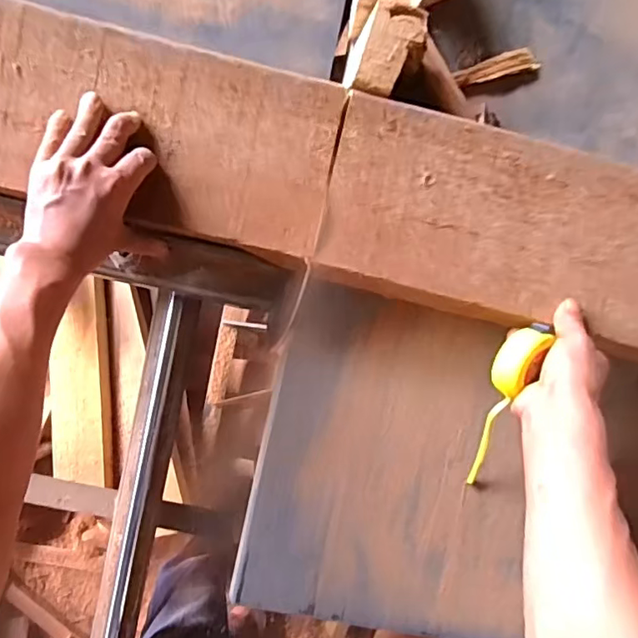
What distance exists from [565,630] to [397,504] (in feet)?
0.768

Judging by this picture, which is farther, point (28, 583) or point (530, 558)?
point (28, 583)

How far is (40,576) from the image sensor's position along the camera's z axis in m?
1.067

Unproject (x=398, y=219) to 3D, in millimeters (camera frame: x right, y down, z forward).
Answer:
(71, -91, 561)

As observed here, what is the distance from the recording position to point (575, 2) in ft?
2.256

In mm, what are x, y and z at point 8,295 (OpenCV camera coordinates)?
(-231, -18, 363)

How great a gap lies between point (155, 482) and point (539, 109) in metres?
0.596

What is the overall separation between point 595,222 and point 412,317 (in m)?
0.196

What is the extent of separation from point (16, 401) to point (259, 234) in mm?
284

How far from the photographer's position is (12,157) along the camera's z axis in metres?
0.472

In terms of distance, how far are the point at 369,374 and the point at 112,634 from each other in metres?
0.426

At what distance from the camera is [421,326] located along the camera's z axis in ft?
1.974

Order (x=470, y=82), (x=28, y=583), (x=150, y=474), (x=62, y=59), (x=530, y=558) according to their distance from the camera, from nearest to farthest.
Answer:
(x=530, y=558) < (x=62, y=59) < (x=150, y=474) < (x=470, y=82) < (x=28, y=583)

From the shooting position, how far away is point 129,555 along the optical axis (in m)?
0.544

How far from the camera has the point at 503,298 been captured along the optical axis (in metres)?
0.571

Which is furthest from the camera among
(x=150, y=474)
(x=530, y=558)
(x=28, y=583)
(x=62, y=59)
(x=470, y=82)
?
(x=28, y=583)

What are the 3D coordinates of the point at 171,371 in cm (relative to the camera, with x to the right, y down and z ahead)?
(-17.3, 6.2, 58.4)

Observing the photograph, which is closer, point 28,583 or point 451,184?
point 451,184

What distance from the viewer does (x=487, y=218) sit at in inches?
22.87

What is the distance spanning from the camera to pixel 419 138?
570 mm

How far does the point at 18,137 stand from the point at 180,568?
2.415 ft

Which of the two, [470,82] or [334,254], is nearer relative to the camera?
[334,254]

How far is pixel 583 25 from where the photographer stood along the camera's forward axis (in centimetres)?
68.8
